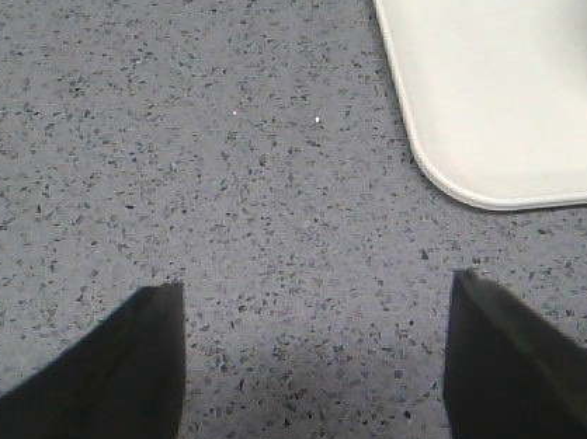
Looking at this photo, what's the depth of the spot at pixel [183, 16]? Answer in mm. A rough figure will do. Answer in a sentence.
That's 318 millimeters.
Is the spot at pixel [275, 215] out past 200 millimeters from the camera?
Yes
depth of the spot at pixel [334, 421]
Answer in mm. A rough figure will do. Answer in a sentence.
I'd say 237 millimeters.
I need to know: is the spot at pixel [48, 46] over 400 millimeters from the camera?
No
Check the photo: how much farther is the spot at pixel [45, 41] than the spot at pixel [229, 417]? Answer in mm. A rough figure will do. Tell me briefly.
Approximately 70 millimeters.
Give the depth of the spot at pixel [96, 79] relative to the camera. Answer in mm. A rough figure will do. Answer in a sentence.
It's 298 millimeters away.
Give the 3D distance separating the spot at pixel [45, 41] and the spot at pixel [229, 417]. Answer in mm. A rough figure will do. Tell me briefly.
Roughly 184 millimeters in a straight line.
